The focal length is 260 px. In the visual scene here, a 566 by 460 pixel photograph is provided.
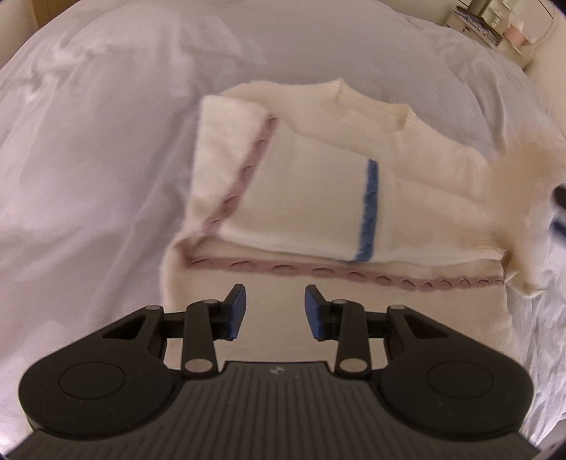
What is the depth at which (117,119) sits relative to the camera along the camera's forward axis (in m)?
0.244

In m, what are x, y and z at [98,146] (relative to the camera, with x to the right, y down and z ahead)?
(-0.192, -0.089, 0.229)

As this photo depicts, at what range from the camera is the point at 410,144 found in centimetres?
32.7

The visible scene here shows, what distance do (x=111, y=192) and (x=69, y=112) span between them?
0.503 feet

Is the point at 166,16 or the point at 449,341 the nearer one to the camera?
the point at 449,341

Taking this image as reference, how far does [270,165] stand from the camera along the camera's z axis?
0.265 metres

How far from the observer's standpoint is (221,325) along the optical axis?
9.8cm

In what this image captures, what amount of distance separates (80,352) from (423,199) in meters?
0.347

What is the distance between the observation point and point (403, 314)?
87mm

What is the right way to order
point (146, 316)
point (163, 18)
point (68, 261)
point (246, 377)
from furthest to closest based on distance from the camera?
1. point (163, 18)
2. point (68, 261)
3. point (146, 316)
4. point (246, 377)

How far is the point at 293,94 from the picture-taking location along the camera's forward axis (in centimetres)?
31.0

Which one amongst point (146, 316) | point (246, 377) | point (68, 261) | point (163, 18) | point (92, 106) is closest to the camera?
point (246, 377)

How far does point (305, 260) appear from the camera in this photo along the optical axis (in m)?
0.229

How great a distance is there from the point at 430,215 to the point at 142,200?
32.0cm

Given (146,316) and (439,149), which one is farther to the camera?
(439,149)

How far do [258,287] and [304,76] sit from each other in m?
0.293

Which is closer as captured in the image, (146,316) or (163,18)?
(146,316)

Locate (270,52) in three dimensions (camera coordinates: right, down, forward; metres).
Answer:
(-0.008, -0.264, 0.336)

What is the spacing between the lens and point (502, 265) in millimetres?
291

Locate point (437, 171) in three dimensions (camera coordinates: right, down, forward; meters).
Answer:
(0.227, -0.080, 0.318)

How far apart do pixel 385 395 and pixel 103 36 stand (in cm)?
53.0

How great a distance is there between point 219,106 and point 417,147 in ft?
0.897

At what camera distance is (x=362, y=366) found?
6.0 cm
